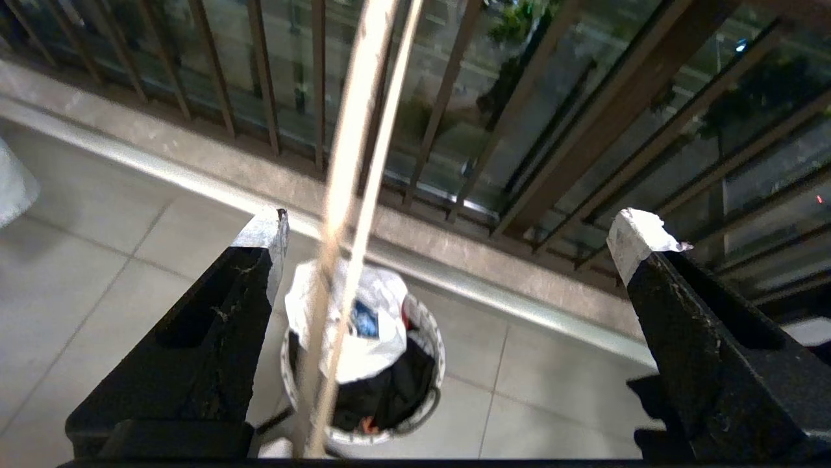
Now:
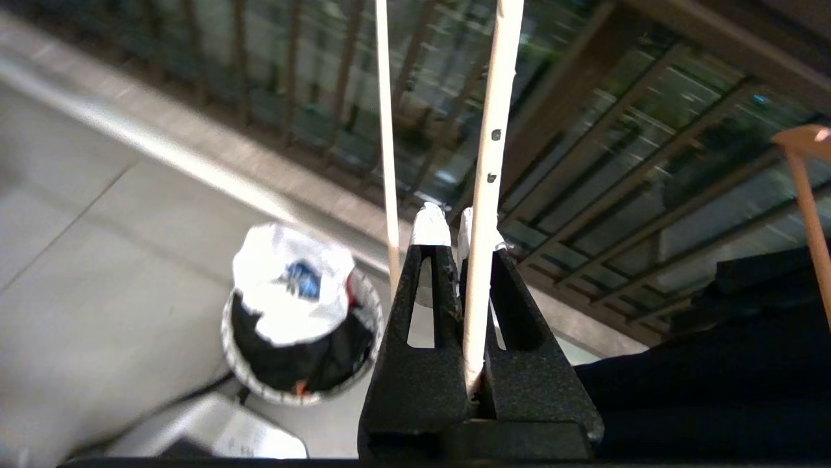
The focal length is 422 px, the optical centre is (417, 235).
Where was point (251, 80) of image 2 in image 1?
[278, 103]
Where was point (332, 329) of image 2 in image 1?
[393, 361]
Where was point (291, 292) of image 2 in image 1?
[349, 332]
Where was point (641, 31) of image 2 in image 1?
[730, 15]
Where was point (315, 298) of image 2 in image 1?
[375, 337]
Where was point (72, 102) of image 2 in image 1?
[105, 149]
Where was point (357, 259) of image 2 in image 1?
[406, 275]
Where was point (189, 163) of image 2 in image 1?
[225, 196]
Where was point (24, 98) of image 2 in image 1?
[60, 149]
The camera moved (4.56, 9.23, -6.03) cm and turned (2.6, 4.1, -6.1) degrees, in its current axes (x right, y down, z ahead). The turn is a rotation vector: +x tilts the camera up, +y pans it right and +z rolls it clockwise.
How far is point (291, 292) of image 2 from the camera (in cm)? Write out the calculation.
Match in image 1: (349, 332)
Lens distortion: small
Without the rotation = (349, 332) rotated by (-2.6, -4.1, 6.1) degrees = (305, 344)
Disparity in y = 344 − 292 = 52 px
Pixels from centre = 344 − 235 = 109 px
Depth = (focal length × move down − pixels from centre × move ahead) ÷ disparity = (422 × 9.23 − 109 × (-6.03)) ÷ 52 = (3895.06 − (-657.27)) ÷ 52 = 4552.33 ÷ 52 = 87.5 cm
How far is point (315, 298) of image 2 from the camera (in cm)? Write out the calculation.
Match in image 1: (375, 337)
Lens distortion: small
Without the rotation = (375, 337) rotated by (-2.6, -4.1, 6.1) degrees = (332, 352)
Disparity in y = 352 − 298 = 54 px
Pixels from centre = 352 − 235 = 117 px
Depth = (focal length × move down − pixels from centre × move ahead) ÷ disparity = (422 × 9.23 − 117 × (-6.03)) ÷ 54 = (3895.06 − (-705.51)) ÷ 54 = 4600.57 ÷ 54 = 85.2 cm
